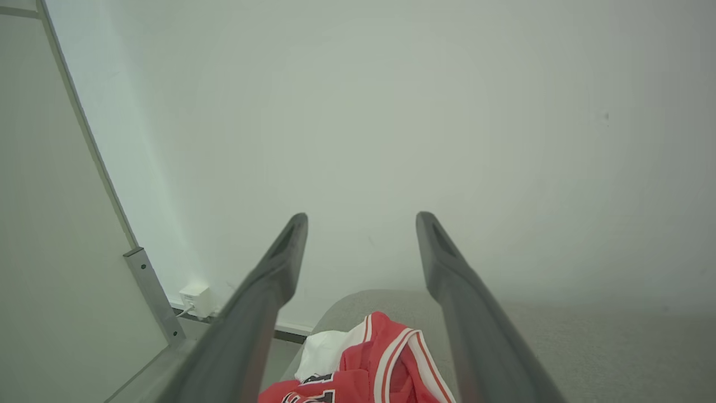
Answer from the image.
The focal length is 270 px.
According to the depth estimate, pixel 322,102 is 52 centimeters from the camera.
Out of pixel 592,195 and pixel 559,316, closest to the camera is pixel 559,316.
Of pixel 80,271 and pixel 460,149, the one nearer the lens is pixel 460,149.
